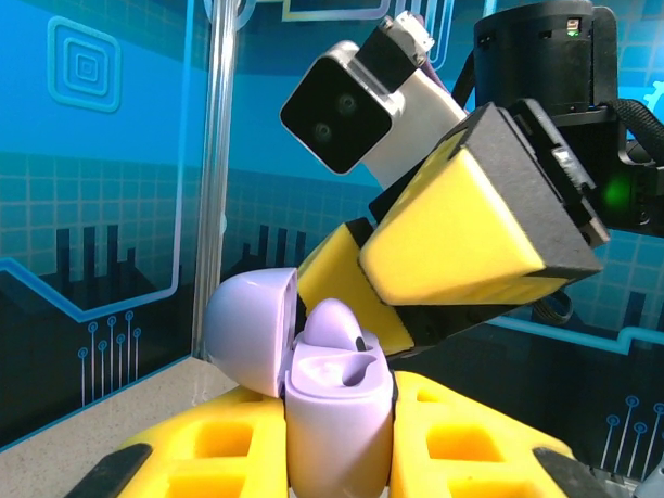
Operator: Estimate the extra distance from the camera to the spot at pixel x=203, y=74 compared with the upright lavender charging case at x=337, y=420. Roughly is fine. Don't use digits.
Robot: thirty inches
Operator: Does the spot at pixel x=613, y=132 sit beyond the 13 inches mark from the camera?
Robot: nope
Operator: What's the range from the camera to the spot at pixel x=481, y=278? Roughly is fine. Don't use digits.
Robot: four inches
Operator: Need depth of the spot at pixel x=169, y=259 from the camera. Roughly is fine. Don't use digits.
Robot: thirty-three inches
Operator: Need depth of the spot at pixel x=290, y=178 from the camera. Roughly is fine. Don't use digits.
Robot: thirty-three inches
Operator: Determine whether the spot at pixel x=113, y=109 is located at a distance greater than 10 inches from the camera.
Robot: yep
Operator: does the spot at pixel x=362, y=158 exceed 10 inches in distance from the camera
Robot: nope
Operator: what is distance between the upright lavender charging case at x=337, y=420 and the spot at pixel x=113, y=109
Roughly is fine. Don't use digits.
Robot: twenty-nine inches
